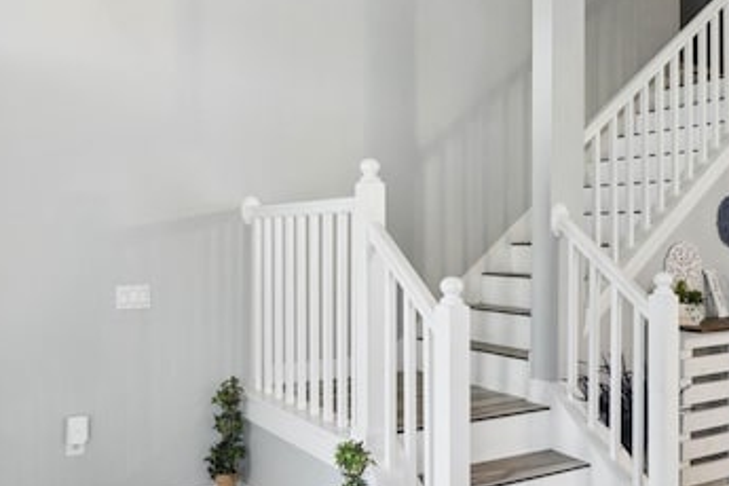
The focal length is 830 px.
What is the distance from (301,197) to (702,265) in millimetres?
2229

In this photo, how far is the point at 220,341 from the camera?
13.5 ft

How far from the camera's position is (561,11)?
375 centimetres

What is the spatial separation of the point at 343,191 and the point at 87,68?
1.44 metres

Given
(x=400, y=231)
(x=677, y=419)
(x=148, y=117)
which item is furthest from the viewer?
(x=400, y=231)

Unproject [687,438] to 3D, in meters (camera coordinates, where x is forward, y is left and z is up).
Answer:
(4.08, -1.60, -0.97)

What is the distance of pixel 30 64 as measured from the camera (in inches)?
144

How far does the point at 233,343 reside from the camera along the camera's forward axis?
13.7ft

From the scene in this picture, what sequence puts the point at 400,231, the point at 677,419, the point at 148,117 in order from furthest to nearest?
the point at 400,231
the point at 148,117
the point at 677,419

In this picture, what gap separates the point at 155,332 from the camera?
3946 millimetres

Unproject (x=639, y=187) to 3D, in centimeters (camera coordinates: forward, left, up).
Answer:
(481, -161, 33)

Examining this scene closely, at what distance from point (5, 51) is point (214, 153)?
1.03 meters

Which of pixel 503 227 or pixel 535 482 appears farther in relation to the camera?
pixel 503 227

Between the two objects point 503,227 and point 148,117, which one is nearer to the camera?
point 148,117

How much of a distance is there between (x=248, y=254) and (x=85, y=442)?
116 cm

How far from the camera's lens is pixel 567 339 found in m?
3.75

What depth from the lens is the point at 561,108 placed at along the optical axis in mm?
3766

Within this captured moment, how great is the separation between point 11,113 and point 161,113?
663 mm

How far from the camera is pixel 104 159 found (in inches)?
150

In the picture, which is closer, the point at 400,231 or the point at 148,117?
the point at 148,117

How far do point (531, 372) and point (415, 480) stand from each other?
1050 millimetres

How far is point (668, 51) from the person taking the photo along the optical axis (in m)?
4.47

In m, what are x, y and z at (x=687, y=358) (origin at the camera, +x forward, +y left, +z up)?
(4.07, -1.60, -0.57)
